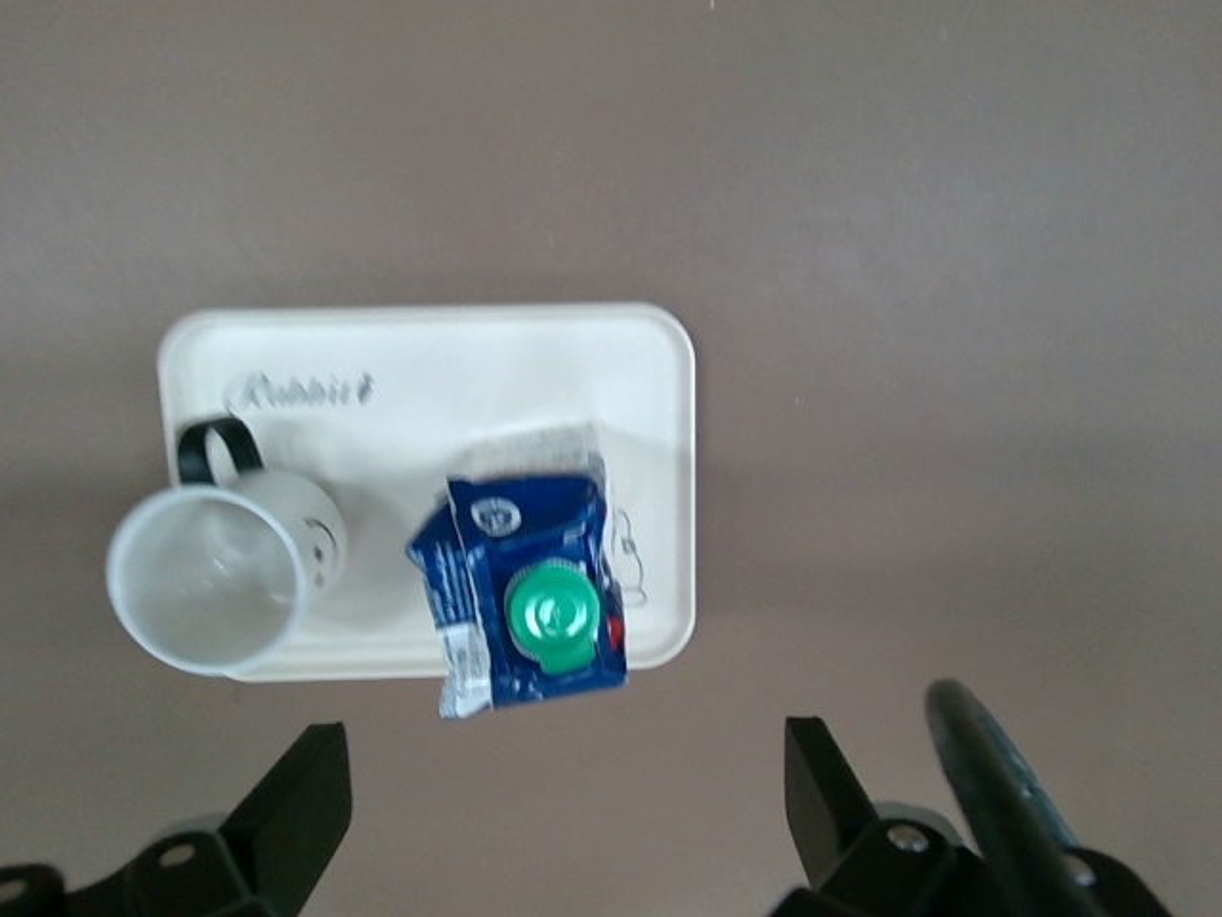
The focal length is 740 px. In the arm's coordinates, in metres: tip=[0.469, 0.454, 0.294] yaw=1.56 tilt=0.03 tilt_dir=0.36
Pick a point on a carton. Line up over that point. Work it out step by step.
Carton: pixel (526, 597)
Going straight down, the gripper lands at: (578, 599)
Offset right in the image ≈ -0.018 m
Offset up in the image ≈ 0.001 m
Image right, in the arm's axes = (cos(yaw), sin(yaw)) = (cos(1.56), sin(1.56)) = (0.011, 1.000)
Image up, in the arm's axes = (-sin(yaw), cos(yaw)) = (-1.000, 0.011)
Move = offset right × image right + offset up × image up = -0.018 × (0.011, 1.000) + 0.001 × (-1.000, 0.011) = (-0.001, -0.018) m
Target = tip + move = (0.469, 0.454) + (-0.001, -0.018) = (0.468, 0.436) m
Length of the move = √((-0.001)² + (-0.018)²) = 0.018 m
Lined up already (within 0.02 m)? 0.018 < 0.02, so yes
